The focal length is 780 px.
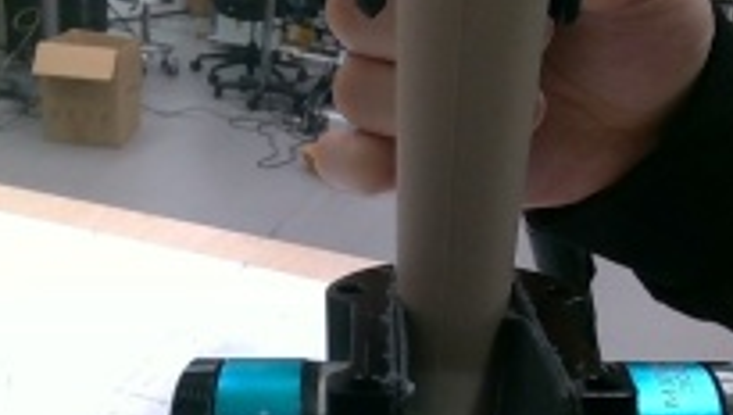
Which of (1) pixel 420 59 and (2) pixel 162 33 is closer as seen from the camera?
(1) pixel 420 59

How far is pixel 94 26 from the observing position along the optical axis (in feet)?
12.173

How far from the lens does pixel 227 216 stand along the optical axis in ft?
8.080

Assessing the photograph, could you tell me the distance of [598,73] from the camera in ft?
0.649

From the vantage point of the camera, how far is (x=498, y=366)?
0.095m

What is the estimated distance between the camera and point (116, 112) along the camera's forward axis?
2.941 metres

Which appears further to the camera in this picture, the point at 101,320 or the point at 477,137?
the point at 101,320

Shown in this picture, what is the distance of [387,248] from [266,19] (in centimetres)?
216.3

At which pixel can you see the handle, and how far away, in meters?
(473, 84), 0.078 meters

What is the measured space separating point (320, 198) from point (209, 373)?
8.769 feet

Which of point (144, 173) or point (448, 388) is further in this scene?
point (144, 173)

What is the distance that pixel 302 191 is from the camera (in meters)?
2.788

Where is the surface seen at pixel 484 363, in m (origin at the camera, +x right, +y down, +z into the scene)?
(0.014, 0.019, 0.093)

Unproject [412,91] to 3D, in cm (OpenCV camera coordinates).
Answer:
(0.5, -1.2, 8.1)

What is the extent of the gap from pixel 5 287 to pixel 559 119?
16.86 inches

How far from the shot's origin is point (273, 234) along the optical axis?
2.351 metres

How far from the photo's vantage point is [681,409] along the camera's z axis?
7.8 cm
